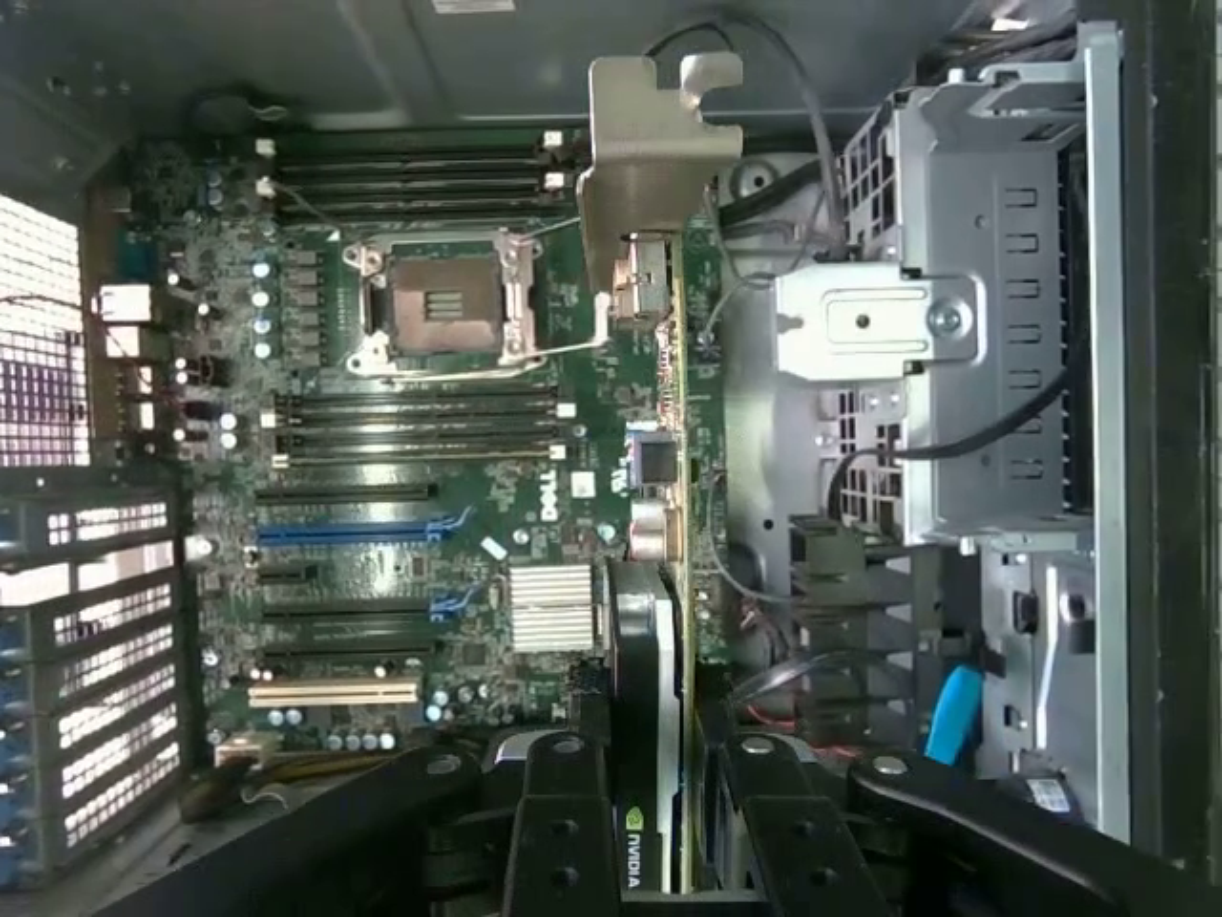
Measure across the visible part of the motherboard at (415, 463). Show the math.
Real size ≈ 30.8 cm
Edge pixels: (406, 134), (423, 728)
Size in pixels = √((423 − 406)² + (728 − 134)²) = 594 px
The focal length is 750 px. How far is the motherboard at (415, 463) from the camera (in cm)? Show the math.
Distance = focal length × real size / size in pixels = 750 × 30.8 / 594 = 38.9 cm
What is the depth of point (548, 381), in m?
0.390
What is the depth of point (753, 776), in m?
0.100
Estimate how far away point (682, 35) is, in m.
0.300
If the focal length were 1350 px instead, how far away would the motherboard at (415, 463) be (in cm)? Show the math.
Distance = focal length × real size / size in pixels = 1350 × 30.8 / 594 = 70.0 cm
